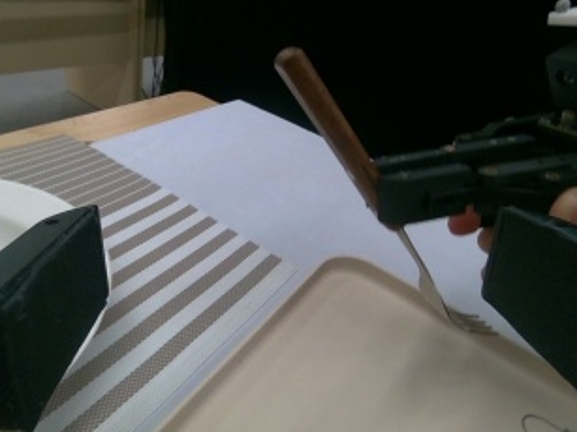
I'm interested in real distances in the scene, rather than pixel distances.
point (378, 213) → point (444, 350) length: 158 mm
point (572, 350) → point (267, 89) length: 1334 mm
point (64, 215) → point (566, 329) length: 102 mm
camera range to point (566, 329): 81 mm
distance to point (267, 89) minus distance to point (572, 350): 1253 mm
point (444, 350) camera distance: 295 mm
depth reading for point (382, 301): 322 mm
